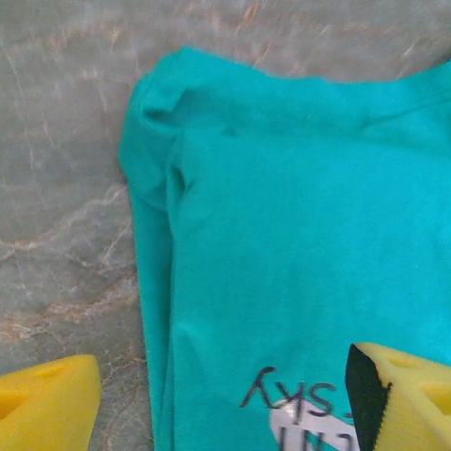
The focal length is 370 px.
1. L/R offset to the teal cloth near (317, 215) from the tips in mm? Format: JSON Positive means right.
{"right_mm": 37}
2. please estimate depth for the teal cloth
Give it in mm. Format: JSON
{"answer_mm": 144}
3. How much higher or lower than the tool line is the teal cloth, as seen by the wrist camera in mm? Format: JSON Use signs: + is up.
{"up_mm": 13}
